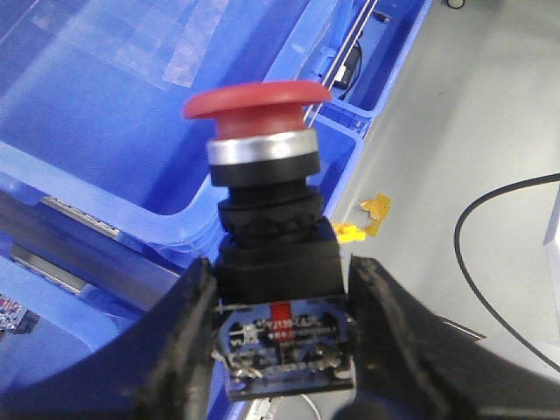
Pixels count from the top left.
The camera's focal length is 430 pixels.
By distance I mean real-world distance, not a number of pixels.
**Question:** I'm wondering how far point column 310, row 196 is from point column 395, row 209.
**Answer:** 1.011 metres

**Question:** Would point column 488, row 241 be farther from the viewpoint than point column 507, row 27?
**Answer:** no

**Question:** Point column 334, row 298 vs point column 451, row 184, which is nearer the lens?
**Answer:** point column 334, row 298

